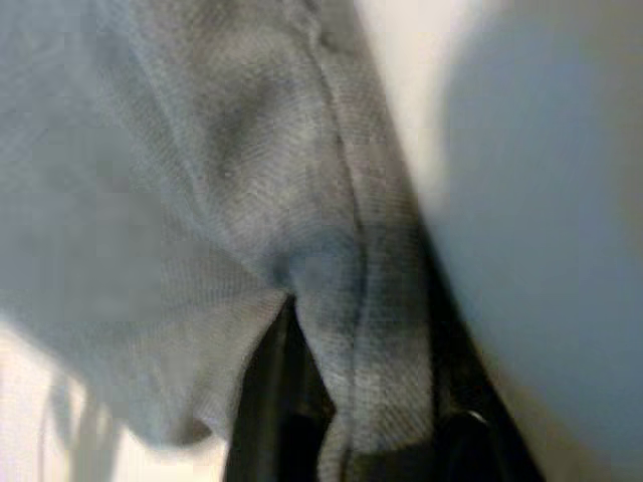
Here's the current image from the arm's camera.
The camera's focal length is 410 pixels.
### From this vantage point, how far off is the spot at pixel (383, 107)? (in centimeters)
I'd say 6.5 cm.

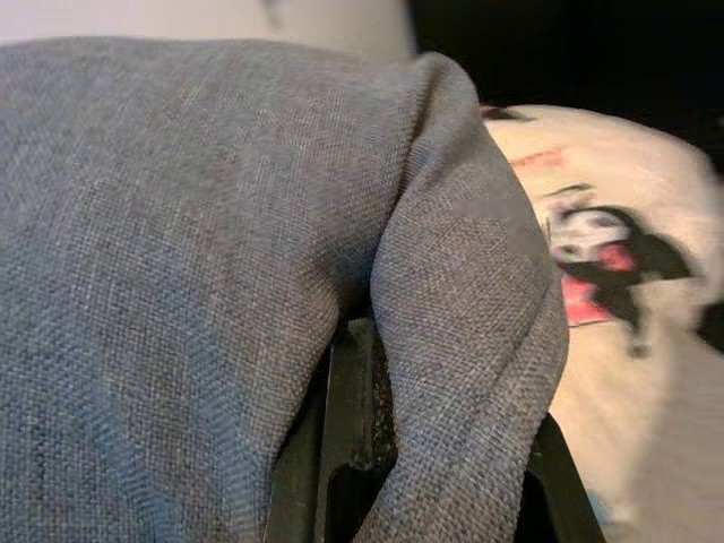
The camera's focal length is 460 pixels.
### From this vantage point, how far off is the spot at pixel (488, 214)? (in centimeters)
I'd say 9.4 cm.

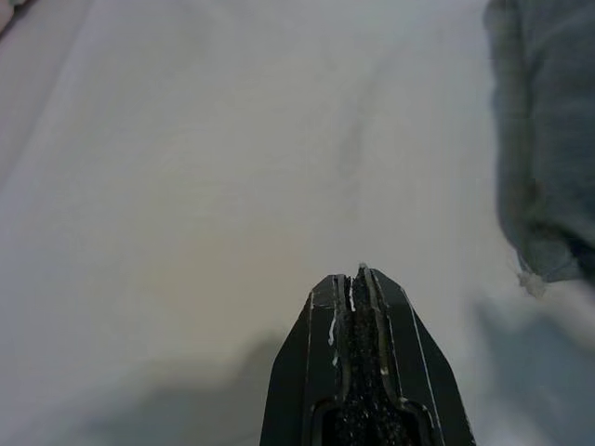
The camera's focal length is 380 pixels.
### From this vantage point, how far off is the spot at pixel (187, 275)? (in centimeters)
I'd say 23.8 cm.

